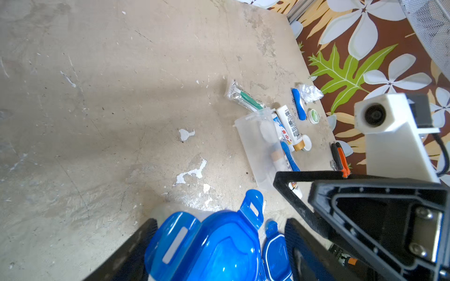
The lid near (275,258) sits 12.0 in from the gripper's fingertips.
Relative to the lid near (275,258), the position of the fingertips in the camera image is higher.
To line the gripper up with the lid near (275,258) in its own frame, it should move 4.1 in right and 10.2 in down.
